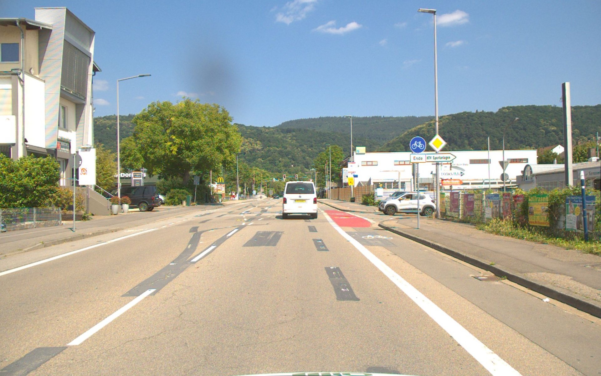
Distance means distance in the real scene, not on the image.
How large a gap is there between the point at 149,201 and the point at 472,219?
90.6ft

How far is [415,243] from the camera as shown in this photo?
49.5 feet

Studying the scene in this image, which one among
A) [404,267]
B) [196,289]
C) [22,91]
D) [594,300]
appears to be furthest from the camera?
[22,91]

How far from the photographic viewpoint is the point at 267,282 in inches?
336

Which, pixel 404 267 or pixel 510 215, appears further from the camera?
pixel 510 215

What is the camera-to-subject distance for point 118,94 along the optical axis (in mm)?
36799

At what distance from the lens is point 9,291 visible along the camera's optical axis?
8.62 metres

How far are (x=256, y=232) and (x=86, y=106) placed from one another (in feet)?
80.4

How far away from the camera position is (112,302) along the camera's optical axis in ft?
23.4

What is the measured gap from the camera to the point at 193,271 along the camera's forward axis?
32.4 feet

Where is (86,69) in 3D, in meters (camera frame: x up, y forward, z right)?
(8.13, 37.22, -16.11)

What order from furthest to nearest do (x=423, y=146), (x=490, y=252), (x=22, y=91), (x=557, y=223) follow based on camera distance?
1. (x=22, y=91)
2. (x=423, y=146)
3. (x=557, y=223)
4. (x=490, y=252)

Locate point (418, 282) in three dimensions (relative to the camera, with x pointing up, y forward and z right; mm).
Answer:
(-1585, 8628, 1924)

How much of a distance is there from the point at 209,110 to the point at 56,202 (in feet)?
106

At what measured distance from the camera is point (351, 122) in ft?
186

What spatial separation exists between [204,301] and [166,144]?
1999 inches

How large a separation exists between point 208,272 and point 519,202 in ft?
33.6

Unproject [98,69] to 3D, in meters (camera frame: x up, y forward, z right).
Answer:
(8.84, 40.46, -16.60)

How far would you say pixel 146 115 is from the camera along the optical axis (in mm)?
56401

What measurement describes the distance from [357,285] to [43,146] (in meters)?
30.2

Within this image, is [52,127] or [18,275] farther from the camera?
[52,127]

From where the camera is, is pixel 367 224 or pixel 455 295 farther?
pixel 367 224

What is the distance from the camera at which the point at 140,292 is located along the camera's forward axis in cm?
783
